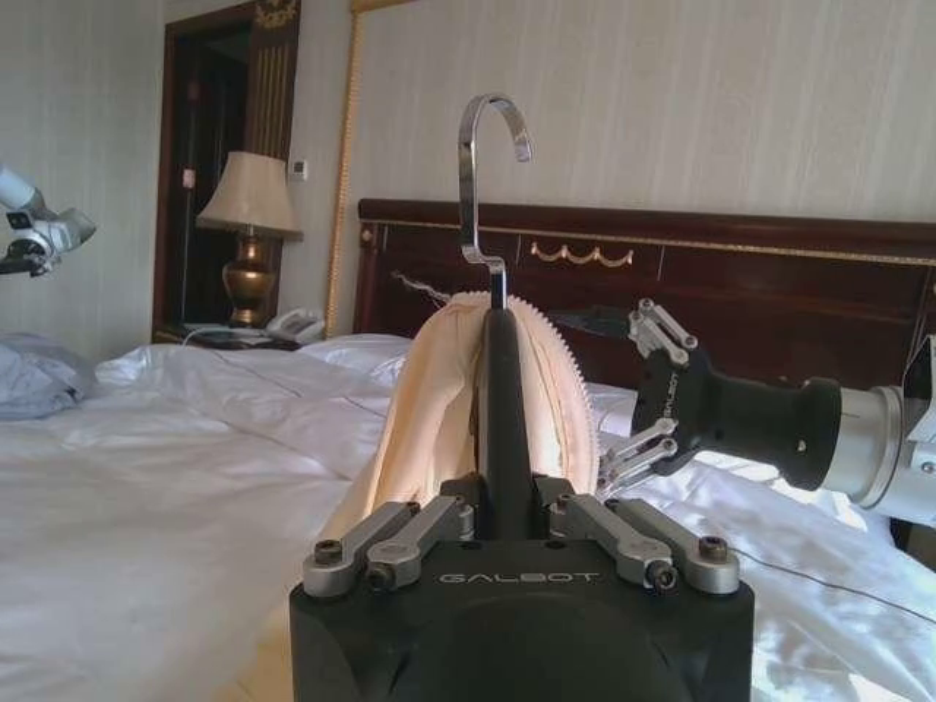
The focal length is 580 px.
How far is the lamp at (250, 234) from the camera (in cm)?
238.1
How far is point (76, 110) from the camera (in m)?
2.976
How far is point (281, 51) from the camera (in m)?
2.629
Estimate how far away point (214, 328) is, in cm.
235.8
